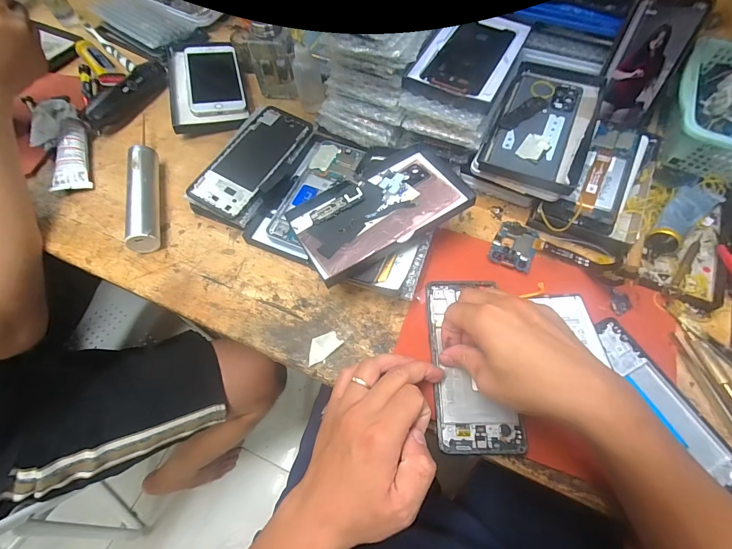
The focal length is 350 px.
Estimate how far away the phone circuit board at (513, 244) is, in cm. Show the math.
Edge pixels: (519, 223), (503, 265)
Actual size ≈ 5.1 cm
Apparent size = √((519 - 503)² + (265 - 223)²) = 45 px
Distance from the camera = focal length · actual size / apparent size = 350 · 5.1 / 45 = 39.7 cm
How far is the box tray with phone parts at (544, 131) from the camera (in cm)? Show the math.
Edge pixels: (562, 68), (520, 192)
Actual size ≈ 15.2 cm
Apparent size = √((562 - 520)² + (192 - 68)²) = 131 px
Distance from the camera = focal length · actual size / apparent size = 350 · 15.2 / 131 = 40.6 cm
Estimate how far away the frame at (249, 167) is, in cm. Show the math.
Edge pixels: (290, 113), (209, 217)
Actual size ≈ 16.1 cm
Apparent size = √((290 - 209)² + (217 - 113)²) = 132 px
Distance from the camera = focal length · actual size / apparent size = 350 · 16.1 / 132 = 42.7 cm
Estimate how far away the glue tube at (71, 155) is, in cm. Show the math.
Edge pixels: (67, 118), (72, 190)
Actual size ≈ 9.5 cm
Apparent size = √((72 - 67)² + (190 - 118)²) = 72 px
Distance from the camera = focal length · actual size / apparent size = 350 · 9.5 / 72 = 46.2 cm
